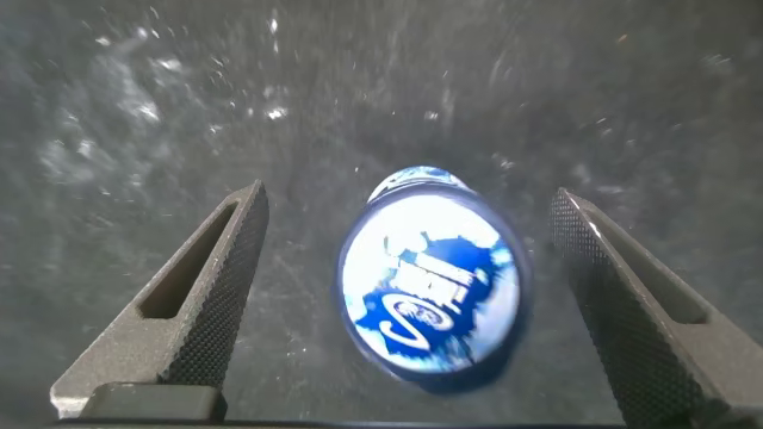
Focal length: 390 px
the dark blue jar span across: 5 centimetres
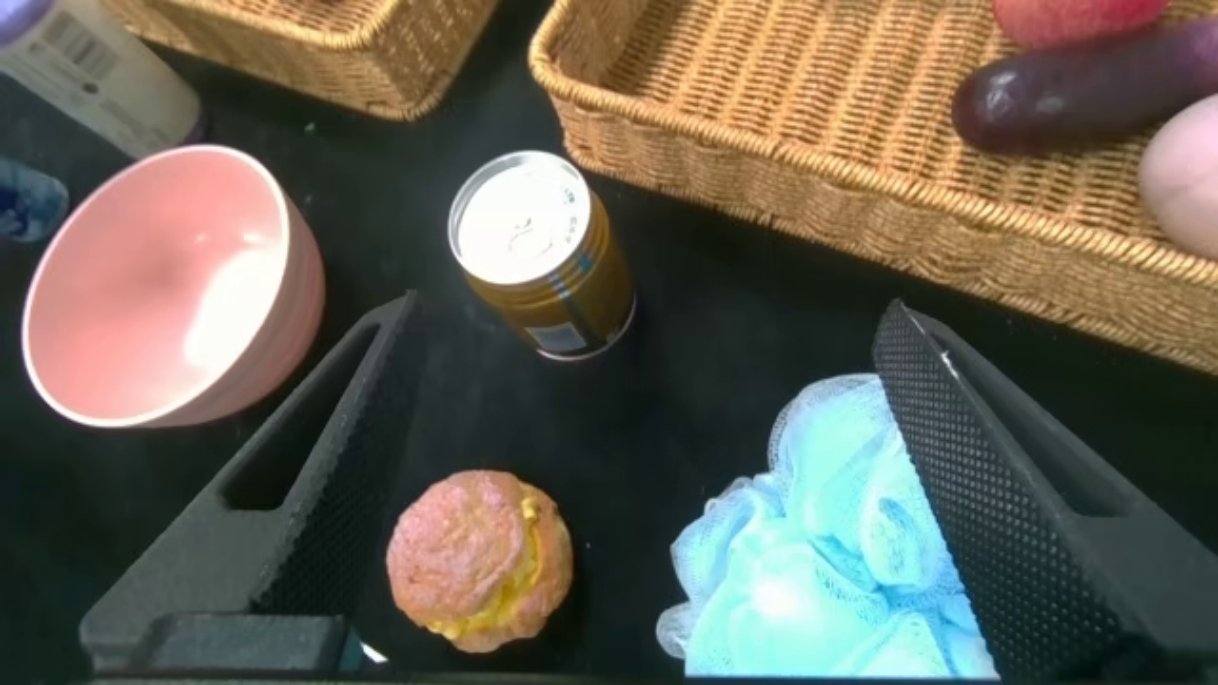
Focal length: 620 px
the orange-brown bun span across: 8 centimetres
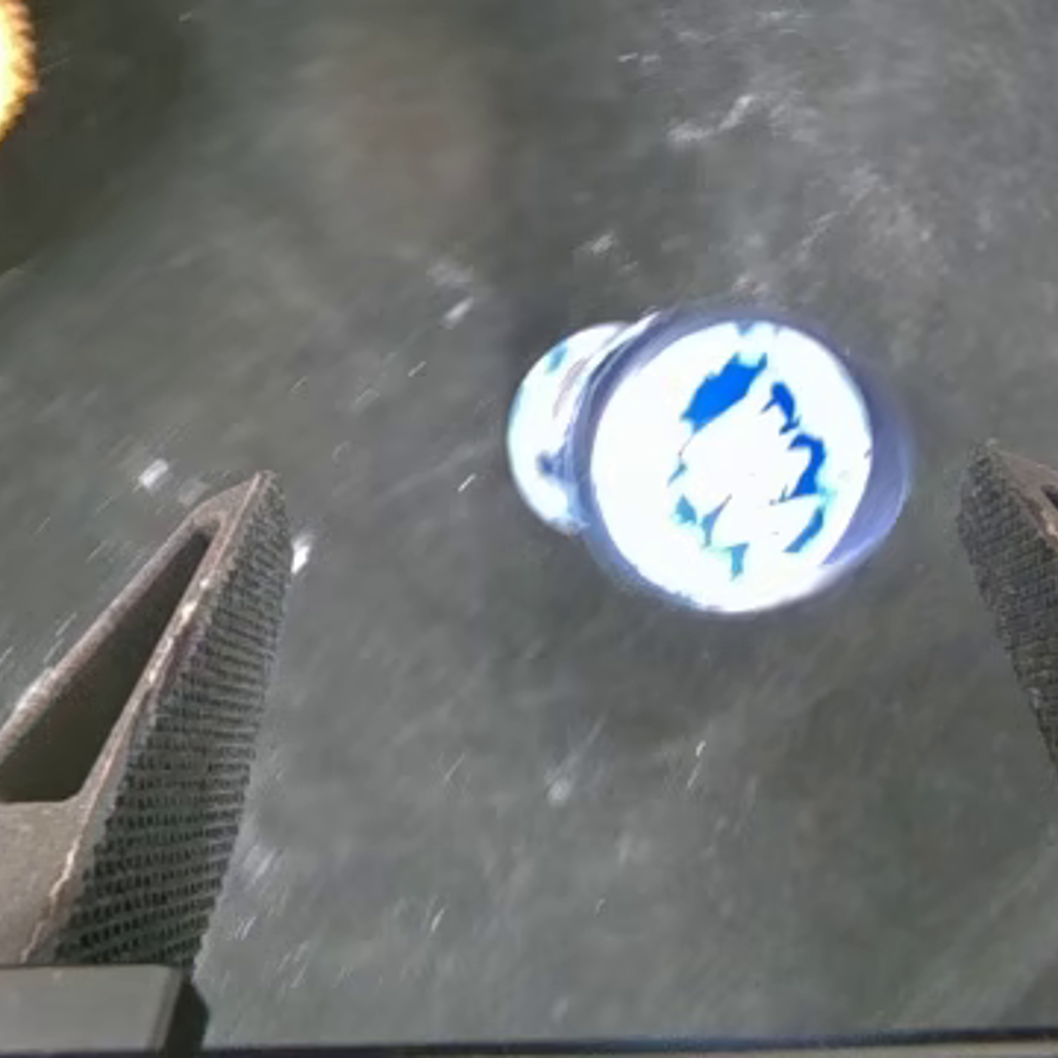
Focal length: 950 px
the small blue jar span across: 5 centimetres
